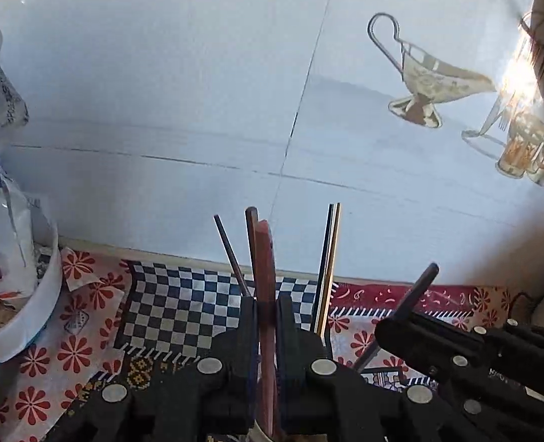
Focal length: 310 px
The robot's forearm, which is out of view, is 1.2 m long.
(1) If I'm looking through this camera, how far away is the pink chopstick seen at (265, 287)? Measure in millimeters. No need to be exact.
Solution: I'd say 111 mm.
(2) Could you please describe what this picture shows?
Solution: A black gripper reaches toward several thin upright sticks, including a pinkish-red one, in front of a pale wall with patterned red-flowered and checkered coverings below and a gravy boat image at the upper right.
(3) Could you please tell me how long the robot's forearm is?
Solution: 1.2 m
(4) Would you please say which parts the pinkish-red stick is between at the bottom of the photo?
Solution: Between the two black gripper fingers
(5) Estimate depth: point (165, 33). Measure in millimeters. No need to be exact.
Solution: 183 mm, roughly.
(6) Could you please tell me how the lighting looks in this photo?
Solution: The light is uneven, with a bright glare at the upper right and the gripper in shadow.
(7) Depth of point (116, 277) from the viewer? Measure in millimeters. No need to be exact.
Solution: Roughly 341 mm from the viewpoint.
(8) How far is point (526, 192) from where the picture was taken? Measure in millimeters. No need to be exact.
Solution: I'd estimate 278 mm.
